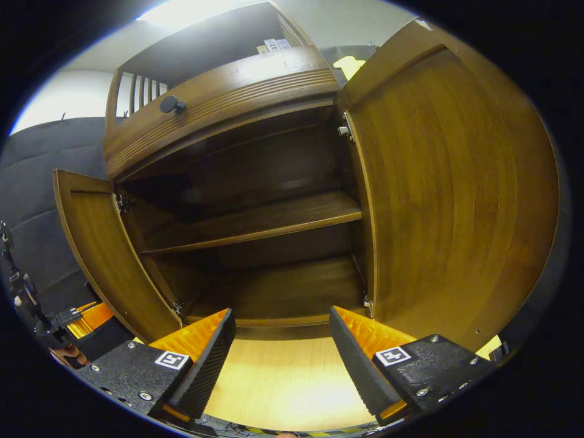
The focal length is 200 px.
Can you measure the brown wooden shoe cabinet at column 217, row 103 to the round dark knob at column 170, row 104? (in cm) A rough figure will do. ~9 cm
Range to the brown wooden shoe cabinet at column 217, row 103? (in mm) ~251 mm
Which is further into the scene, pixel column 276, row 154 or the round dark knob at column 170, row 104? pixel column 276, row 154
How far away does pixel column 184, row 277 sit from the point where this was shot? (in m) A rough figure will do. ~0.50 m
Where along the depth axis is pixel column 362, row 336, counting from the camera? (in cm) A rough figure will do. ~9 cm
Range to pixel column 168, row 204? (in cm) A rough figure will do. ~50 cm
